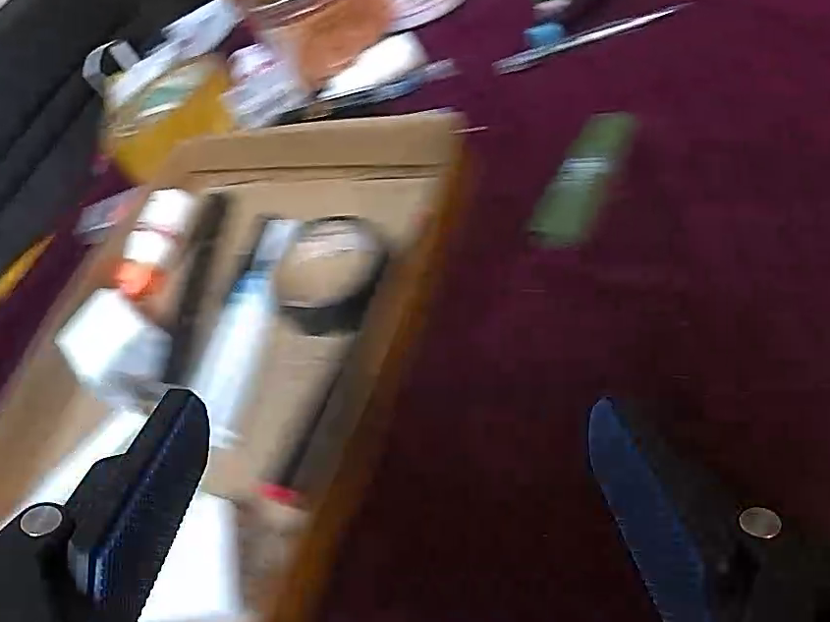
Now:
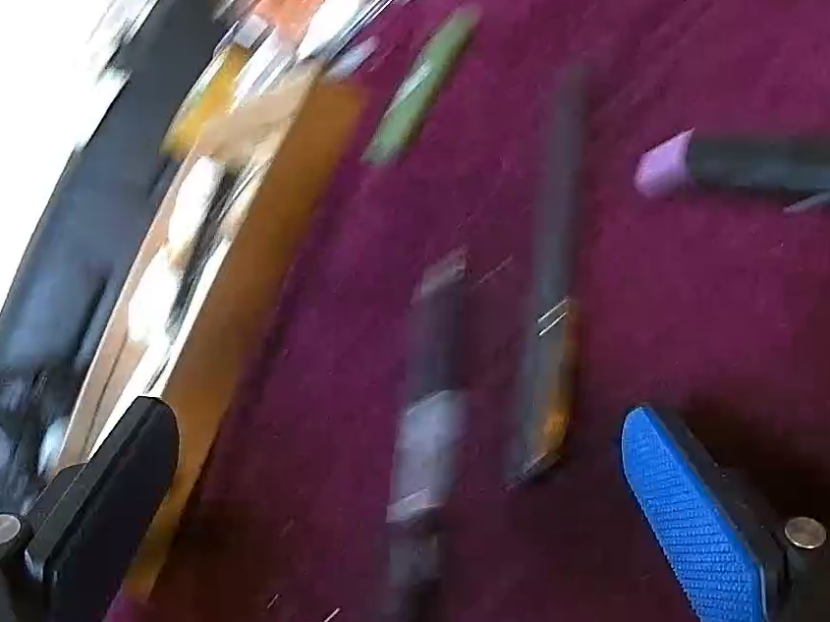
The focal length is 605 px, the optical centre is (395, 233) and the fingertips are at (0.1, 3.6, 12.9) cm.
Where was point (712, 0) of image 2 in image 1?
out of view
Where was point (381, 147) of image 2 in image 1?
[553, 234]
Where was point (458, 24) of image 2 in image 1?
[617, 126]
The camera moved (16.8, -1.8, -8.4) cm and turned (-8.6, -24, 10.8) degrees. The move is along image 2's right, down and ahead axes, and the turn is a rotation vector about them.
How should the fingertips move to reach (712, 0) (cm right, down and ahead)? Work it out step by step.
Same point in image 1: out of view, so can't triangulate
Depth ≈ 17.9 cm
Right of the camera ≈ 11.1 cm
Down from the camera ≈ -8.2 cm
From the fingertips = (right, down, depth) - fingertips = (11.1, -8.2, 17.9) - (0.1, 3.6, 12.9) = (11.0, -11.8, 5.0) cm
Would the fingertips close on that exact spot? no
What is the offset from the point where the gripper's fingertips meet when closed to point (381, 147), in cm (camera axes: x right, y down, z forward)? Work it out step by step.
Same point in image 1: (553, 234)
Lens distortion: small
Corrected for the turn = (553, 234) rotated by (8.6, 24, -10.8) degrees = (870, 65)
Disparity in x = 870 - 381 = 489 px
Pixels from centre = 870 - 395 = 475 px
Depth = (focal length × move right - pixels from centre × move ahead) / disparity = (605 × 16.8 - 475 × (-8.4)) / 489 = (10164 - (-3990)) / 489 = 14154 / 489 = 28.9 cm
Right of the camera = (x - centre x) × depth / focal length = (381 - 395) × 28.9 / 605 = -0.7 cm
Down from the camera = (y - centre y) × depth / focal length = (147 - 233) × 28.9 / 605 = -4.1 cm
From the fingertips = (right, down, depth) - fingertips = (-0.7, -4.1, 28.9) - (0.1, 3.6, 12.9) = (-0.8, -7.7, 16.0) cm
Would the fingertips close on that exact spot? no
